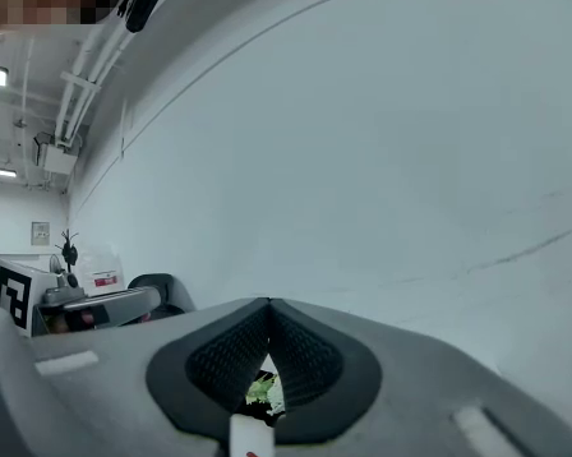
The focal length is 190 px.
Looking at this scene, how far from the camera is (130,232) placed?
109.1 centimetres

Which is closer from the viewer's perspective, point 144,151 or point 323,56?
point 323,56

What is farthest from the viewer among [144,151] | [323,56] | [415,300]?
[144,151]

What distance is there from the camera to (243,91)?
2.193 ft

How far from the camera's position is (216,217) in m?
0.726

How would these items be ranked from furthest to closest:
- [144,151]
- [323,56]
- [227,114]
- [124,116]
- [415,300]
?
[124,116], [144,151], [227,114], [323,56], [415,300]

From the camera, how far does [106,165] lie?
141.4cm

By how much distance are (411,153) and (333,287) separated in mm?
419

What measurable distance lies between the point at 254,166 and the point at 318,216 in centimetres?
28.9

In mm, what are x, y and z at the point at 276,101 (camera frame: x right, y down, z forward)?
(-30, -456, 605)

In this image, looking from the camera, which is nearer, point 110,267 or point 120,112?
point 110,267

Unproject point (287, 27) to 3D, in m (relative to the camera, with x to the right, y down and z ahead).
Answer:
(0.024, -0.852, 0.570)

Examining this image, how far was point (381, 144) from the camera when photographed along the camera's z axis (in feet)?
1.544

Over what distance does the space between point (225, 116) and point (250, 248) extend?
1.832ft

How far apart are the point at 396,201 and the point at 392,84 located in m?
0.349

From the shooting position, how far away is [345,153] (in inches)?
20.23

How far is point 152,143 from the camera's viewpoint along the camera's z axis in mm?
979

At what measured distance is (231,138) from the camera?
2.274 feet

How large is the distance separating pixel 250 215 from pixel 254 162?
7.34 inches

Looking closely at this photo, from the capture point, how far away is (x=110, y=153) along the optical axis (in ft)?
4.485

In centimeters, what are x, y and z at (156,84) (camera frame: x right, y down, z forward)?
(-96.4, -105.4, 101.9)

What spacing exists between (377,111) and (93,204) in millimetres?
2742

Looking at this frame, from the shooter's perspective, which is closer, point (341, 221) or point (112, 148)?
point (341, 221)
